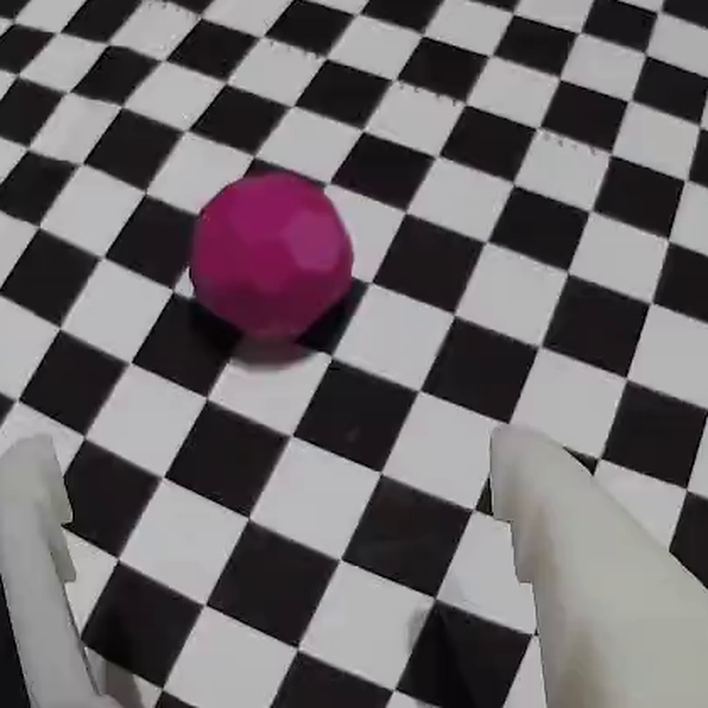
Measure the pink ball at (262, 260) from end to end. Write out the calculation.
Actual size ≈ 3.2 cm
Opposite edges: (209, 308), (329, 201)
Size in the image = √((329 − 209)² + (308 − 201)²) = 161 px
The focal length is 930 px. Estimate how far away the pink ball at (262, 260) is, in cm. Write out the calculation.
Depth = focal length × actual size / size in the image = 930 × 3.2 / 161 = 18.5 cm
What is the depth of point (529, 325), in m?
0.20
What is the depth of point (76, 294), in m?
0.20
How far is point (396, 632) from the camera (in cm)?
16.6
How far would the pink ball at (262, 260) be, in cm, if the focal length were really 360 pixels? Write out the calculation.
Depth = focal length × actual size / size in the image = 360 × 3.2 / 161 = 7.2 cm
